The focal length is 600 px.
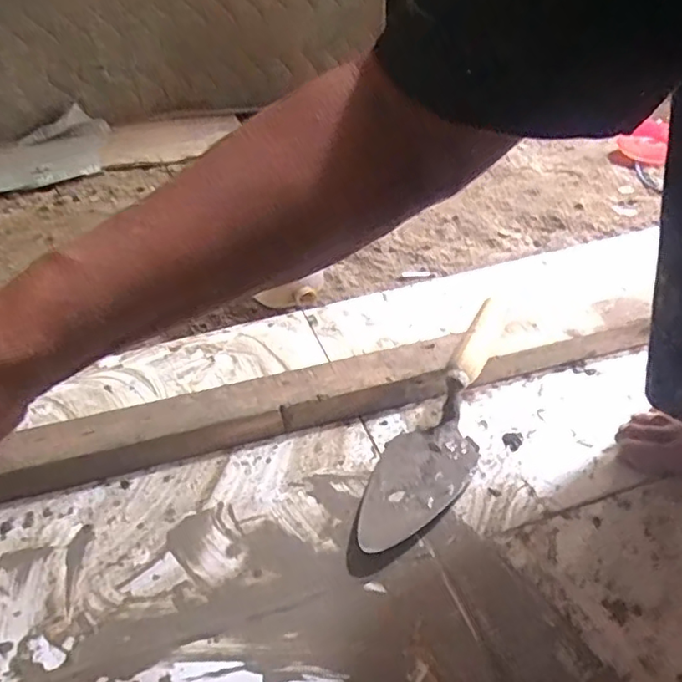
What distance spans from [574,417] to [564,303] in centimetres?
34.1

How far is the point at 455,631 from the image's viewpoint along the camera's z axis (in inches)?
16.86

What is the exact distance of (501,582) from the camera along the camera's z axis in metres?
0.459

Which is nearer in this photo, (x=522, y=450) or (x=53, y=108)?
(x=522, y=450)

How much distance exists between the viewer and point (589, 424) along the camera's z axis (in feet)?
1.929

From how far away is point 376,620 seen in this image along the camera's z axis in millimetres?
440

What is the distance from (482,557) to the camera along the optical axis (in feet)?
1.570

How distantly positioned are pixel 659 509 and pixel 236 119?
6.354 feet

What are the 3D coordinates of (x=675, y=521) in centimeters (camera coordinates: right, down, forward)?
(27.3, 14.7, 49.0)

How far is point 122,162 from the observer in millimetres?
1569

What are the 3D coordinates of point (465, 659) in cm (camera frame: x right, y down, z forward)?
(8.5, 21.8, 41.1)

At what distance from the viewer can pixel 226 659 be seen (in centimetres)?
42.2

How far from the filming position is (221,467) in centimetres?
57.4

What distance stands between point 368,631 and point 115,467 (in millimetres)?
280

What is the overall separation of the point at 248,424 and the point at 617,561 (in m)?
0.338

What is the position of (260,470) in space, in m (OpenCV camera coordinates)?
(-0.076, 0.122, 0.567)

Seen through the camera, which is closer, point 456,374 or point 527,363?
point 456,374

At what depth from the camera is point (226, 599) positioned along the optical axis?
1.510ft

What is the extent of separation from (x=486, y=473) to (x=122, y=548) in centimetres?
32.2

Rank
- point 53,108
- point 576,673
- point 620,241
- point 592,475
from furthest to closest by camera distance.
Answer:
point 53,108 > point 620,241 > point 592,475 > point 576,673

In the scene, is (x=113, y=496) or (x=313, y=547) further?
(x=113, y=496)

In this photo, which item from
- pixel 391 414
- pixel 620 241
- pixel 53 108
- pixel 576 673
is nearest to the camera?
pixel 576 673

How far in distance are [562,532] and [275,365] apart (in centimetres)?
35.0
